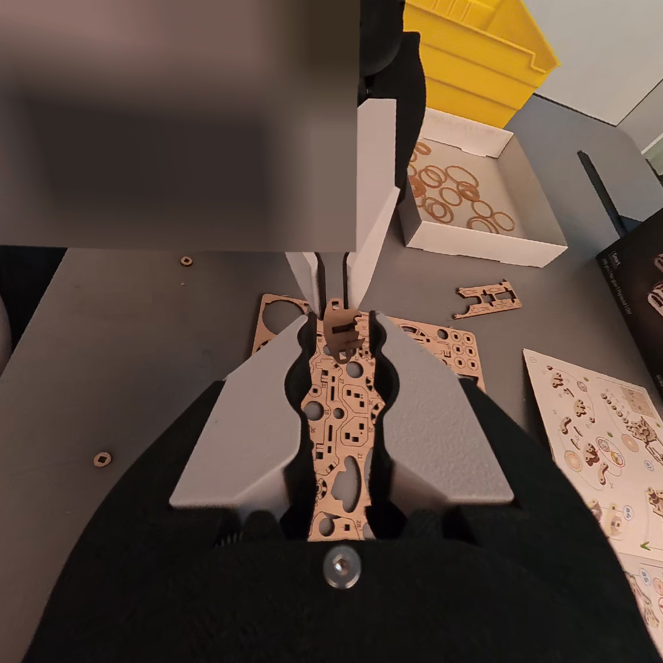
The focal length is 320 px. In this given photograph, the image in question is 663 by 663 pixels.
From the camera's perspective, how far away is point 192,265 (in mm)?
241

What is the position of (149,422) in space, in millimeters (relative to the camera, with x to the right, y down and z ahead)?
(-103, 52, 187)

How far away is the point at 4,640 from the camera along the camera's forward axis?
13.5cm

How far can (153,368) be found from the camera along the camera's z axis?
201mm

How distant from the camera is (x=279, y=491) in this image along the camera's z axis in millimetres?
69

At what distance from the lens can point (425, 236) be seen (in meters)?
0.293

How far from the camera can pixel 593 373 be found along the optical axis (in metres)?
0.289

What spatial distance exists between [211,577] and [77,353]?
7.75 inches

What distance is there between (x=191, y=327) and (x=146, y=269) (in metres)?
0.055

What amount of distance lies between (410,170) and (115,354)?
1.106ft

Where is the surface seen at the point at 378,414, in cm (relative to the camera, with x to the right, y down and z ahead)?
(3.3, 5.8, 21.9)

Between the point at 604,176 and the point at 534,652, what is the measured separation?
2.208ft

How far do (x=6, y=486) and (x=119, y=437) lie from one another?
0.157 ft

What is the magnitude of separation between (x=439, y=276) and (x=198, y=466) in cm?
27.7

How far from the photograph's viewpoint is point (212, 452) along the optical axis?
74 millimetres

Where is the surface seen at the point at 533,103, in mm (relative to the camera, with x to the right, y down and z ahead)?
(348, -389, 548)

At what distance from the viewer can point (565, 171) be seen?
18.29 inches

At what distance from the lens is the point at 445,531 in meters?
0.063
